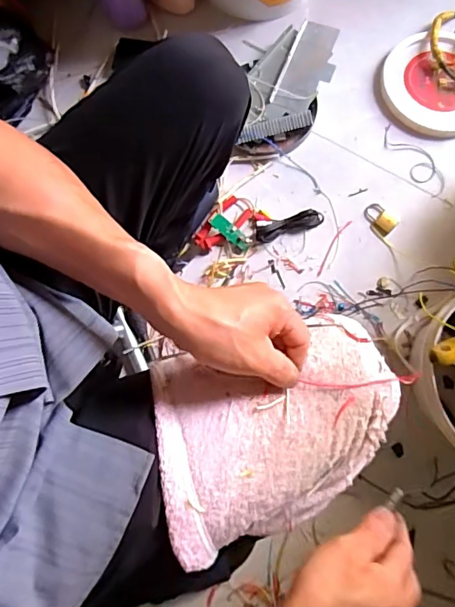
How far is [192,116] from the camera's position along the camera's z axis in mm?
408

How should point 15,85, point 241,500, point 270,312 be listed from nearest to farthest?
point 270,312 < point 241,500 < point 15,85

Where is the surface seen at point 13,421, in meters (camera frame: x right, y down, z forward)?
(-0.144, 0.070, 0.364)

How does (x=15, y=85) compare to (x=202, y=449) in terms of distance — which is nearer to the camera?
(x=202, y=449)

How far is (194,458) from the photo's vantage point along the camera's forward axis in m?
0.427

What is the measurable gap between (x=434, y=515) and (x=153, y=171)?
65.5cm

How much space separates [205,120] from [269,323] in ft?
0.620

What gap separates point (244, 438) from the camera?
43.6cm

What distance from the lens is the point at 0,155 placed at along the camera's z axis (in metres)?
0.358

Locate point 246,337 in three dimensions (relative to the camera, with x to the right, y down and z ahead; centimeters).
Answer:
(1.5, 2.0, 38.8)

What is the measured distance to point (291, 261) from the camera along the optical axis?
32.71 inches

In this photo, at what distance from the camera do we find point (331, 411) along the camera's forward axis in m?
0.454

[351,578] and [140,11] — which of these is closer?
[351,578]

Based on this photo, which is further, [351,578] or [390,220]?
[390,220]

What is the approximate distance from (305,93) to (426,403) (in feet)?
1.853

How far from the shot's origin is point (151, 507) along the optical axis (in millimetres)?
409

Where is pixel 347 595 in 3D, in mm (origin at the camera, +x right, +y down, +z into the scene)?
(89, 199, 409)

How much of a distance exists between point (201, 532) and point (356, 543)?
0.124 m

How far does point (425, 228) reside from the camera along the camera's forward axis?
2.651ft

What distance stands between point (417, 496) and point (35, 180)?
0.671 m

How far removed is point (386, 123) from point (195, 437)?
693 mm

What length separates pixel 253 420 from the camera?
1.442 feet

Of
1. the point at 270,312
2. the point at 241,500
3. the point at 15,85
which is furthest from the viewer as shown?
the point at 15,85
